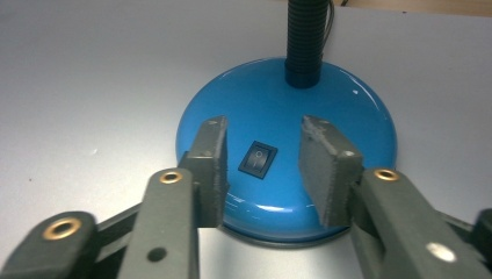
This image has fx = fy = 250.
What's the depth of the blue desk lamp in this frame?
173 mm
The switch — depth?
138 mm
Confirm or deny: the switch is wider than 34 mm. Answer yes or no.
no
